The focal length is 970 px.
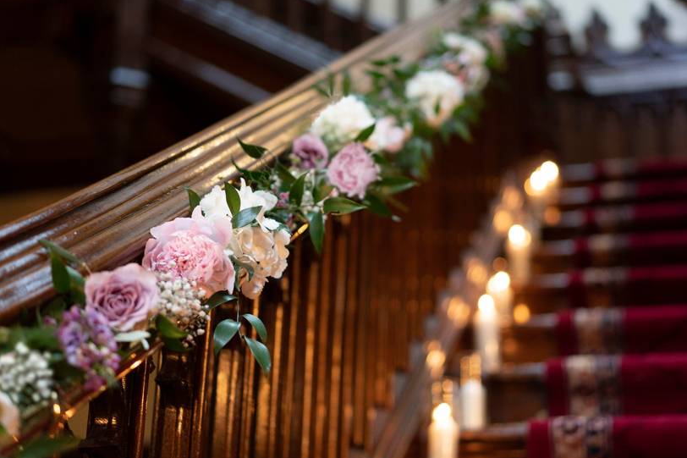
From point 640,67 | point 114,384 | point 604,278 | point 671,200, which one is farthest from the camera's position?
point 640,67

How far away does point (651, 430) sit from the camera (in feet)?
6.26

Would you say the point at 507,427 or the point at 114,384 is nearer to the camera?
the point at 114,384

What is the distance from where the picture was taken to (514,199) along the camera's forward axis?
3.52 metres

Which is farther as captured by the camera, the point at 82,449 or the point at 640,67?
the point at 640,67

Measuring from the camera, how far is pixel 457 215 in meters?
2.82

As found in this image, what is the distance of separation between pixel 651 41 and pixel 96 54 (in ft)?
8.09

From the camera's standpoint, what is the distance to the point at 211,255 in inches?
43.6

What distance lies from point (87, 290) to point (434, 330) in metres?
1.58

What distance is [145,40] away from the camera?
395 cm

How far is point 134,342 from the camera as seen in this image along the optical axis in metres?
1.00

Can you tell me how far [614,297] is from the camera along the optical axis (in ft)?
9.24

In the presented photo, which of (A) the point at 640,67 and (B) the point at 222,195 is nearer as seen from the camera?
(B) the point at 222,195

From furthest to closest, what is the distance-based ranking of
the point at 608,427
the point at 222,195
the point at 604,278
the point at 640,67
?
the point at 640,67 → the point at 604,278 → the point at 608,427 → the point at 222,195

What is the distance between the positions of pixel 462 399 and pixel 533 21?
1.77 meters

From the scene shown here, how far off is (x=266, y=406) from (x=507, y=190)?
7.18 feet

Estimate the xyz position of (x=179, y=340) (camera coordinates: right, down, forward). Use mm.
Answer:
(-187, 128, 1114)

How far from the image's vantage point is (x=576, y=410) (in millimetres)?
2205

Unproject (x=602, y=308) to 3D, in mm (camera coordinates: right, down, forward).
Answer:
(751, 230, 2791)

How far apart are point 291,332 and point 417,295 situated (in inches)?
34.0

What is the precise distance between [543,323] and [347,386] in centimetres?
91

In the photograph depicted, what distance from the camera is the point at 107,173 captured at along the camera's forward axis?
3.76 meters

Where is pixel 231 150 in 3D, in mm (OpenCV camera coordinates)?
(-159, -112, 1379)
